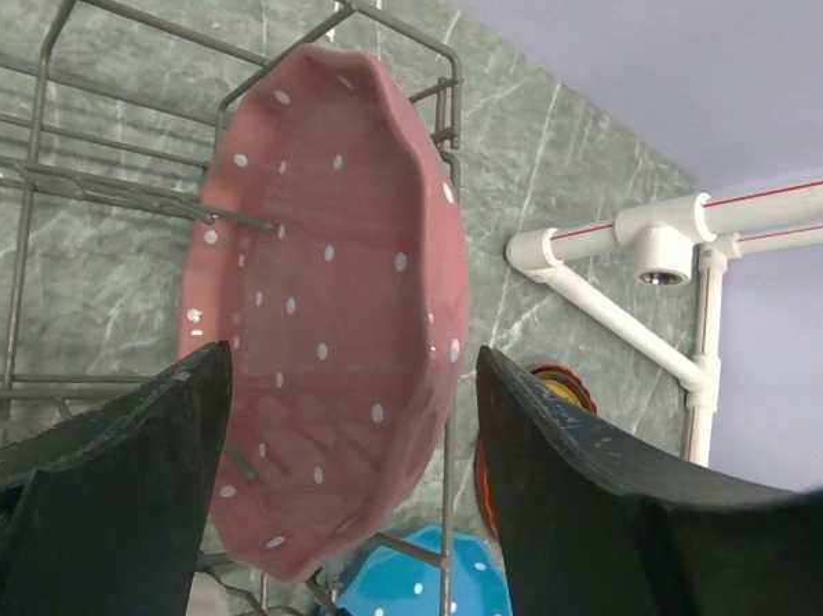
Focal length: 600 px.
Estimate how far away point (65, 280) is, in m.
0.31
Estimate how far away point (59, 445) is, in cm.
8.3
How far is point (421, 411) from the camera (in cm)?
16.2
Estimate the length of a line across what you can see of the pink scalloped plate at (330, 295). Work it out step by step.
Actual size: about 16.7 cm
Edge pixels: (310, 572), (338, 51)
Size in pixels = sqrt((338 - 310)^2 + (572 - 51)^2) = 522 px
